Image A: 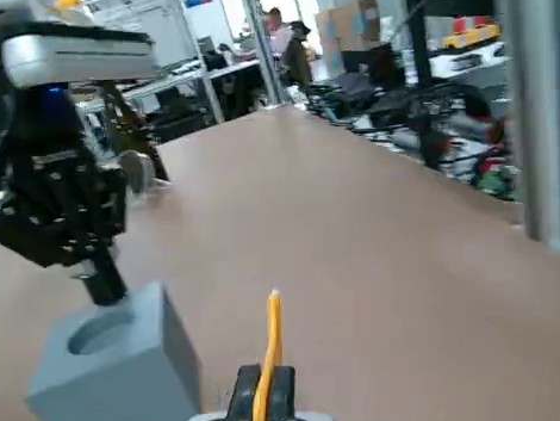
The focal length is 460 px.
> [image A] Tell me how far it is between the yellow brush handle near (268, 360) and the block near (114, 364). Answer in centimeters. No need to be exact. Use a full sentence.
The estimated distance from the block near (114, 364) to the yellow brush handle near (268, 360) is 18 centimetres.
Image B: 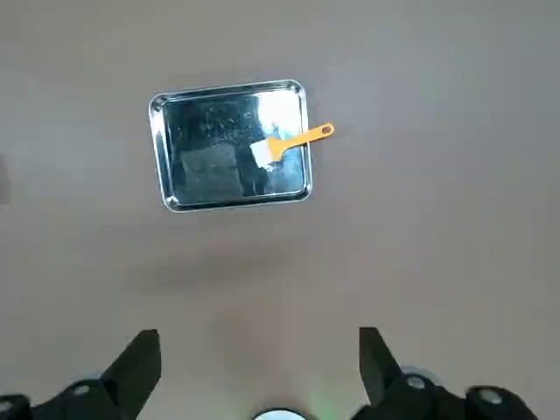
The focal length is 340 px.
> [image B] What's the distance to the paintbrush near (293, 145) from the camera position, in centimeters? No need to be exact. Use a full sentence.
The z-distance from the camera to the paintbrush near (293, 145) is 58 centimetres.
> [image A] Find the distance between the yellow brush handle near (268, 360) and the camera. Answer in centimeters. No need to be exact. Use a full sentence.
Relative to the camera, the yellow brush handle near (268, 360) sits at a depth of 15 centimetres.
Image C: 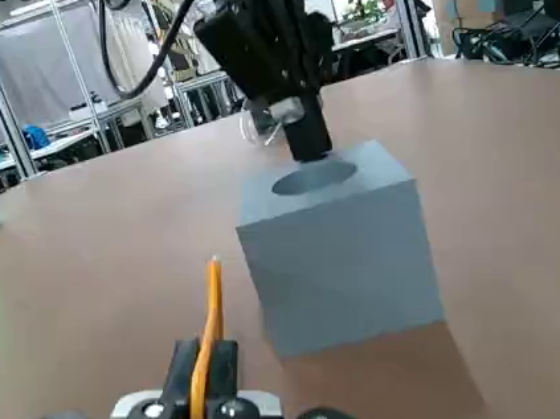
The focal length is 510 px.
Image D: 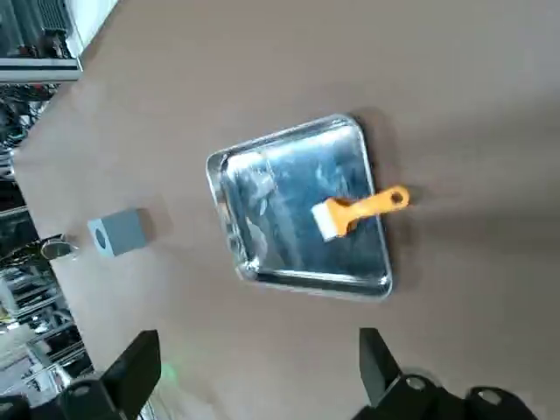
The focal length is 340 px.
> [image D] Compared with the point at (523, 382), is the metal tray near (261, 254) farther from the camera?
yes
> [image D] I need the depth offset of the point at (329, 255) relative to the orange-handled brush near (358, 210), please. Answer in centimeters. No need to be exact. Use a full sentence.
The additional distance from the camera to the point at (329, 255), beyond the orange-handled brush near (358, 210), is 7 centimetres.
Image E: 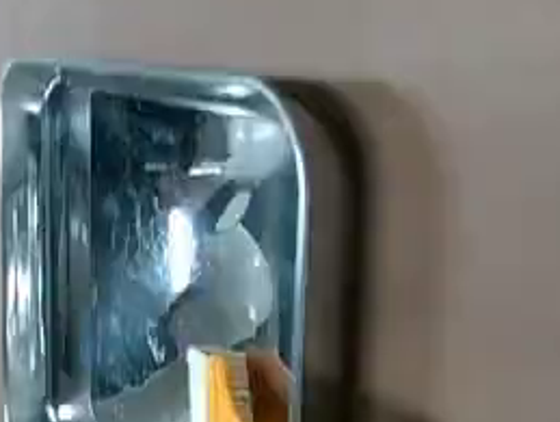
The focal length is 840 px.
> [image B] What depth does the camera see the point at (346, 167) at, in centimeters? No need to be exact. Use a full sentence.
The point at (346, 167) is at a depth of 60 centimetres.
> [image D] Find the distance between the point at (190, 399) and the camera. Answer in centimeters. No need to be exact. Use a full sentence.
Measured from the camera, the point at (190, 399) is 92 centimetres away.
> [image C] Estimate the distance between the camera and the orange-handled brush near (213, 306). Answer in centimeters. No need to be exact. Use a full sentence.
The orange-handled brush near (213, 306) is at a depth of 17 centimetres.
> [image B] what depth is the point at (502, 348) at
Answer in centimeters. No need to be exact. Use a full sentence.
In camera coordinates, the point at (502, 348) has a depth of 66 centimetres.
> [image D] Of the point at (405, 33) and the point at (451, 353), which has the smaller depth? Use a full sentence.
Of the point at (405, 33) and the point at (451, 353), the camera is closer to the point at (405, 33).
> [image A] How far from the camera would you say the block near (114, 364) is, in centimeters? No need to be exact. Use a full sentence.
The camera sees the block near (114, 364) at a depth of 29 centimetres.
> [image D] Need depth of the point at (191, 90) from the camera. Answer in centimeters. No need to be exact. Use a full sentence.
The camera sees the point at (191, 90) at a depth of 51 centimetres.
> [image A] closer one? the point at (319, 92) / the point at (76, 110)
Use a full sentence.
Looking at the point at (319, 92) and the point at (76, 110), what sits nearer the lens is the point at (76, 110).
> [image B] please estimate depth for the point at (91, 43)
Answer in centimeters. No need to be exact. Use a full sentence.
The point at (91, 43) has a depth from the camera of 57 centimetres.
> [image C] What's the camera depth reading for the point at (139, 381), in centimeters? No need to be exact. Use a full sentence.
The estimated depth of the point at (139, 381) from the camera is 30 centimetres.
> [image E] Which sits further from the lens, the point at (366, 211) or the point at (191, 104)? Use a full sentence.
Between the point at (191, 104) and the point at (366, 211), the greater distance from the camera belongs to the point at (191, 104).
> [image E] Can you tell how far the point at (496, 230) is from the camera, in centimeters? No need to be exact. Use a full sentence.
The distance from the camera to the point at (496, 230) is 18 centimetres.
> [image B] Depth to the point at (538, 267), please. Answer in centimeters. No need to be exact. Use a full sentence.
The camera sees the point at (538, 267) at a depth of 62 centimetres.
